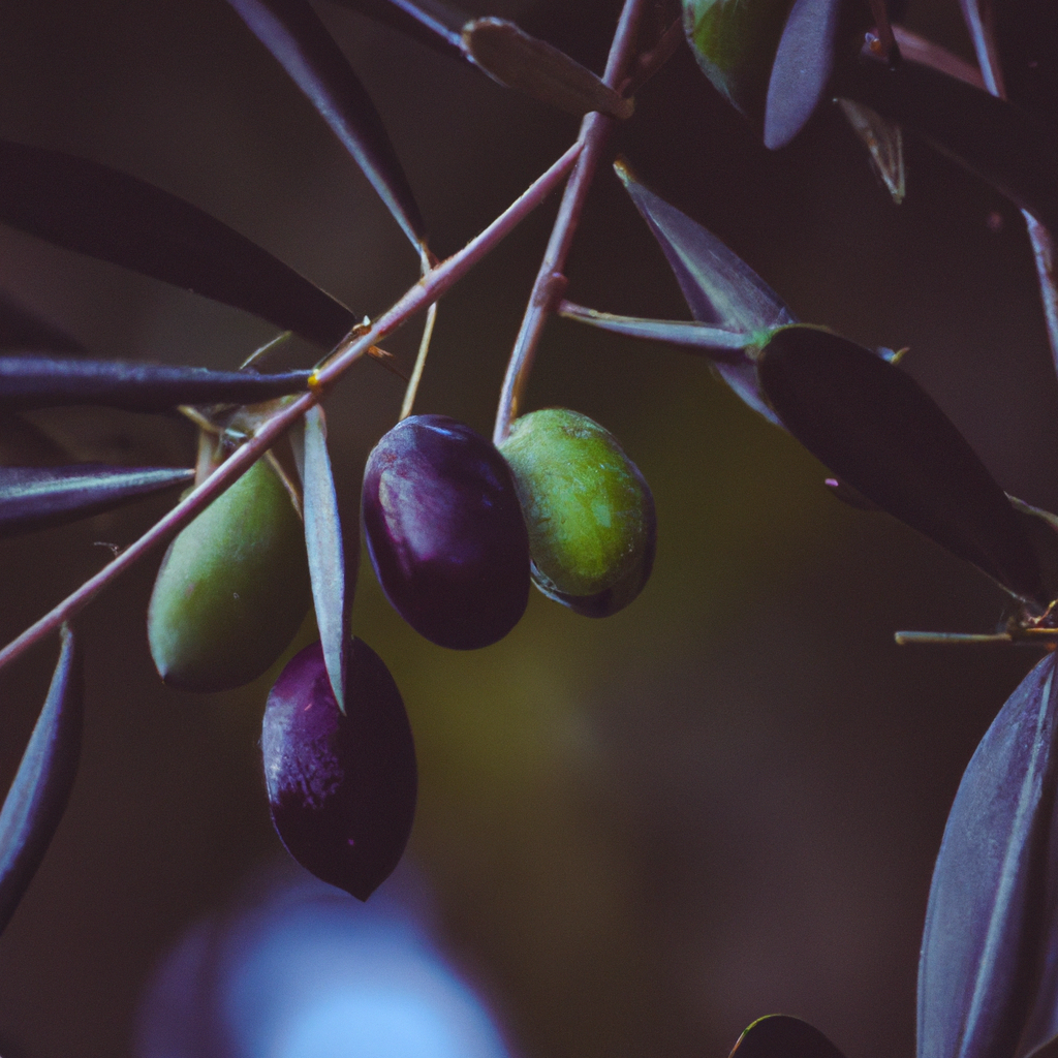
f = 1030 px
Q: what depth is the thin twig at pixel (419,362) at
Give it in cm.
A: 9.3
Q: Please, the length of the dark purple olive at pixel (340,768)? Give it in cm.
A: 2.1
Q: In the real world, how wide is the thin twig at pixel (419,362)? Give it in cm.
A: 0.1
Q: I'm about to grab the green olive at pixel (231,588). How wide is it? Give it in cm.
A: 1.3
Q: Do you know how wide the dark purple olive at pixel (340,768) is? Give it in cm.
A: 1.2
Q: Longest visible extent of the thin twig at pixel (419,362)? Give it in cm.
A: 1.1
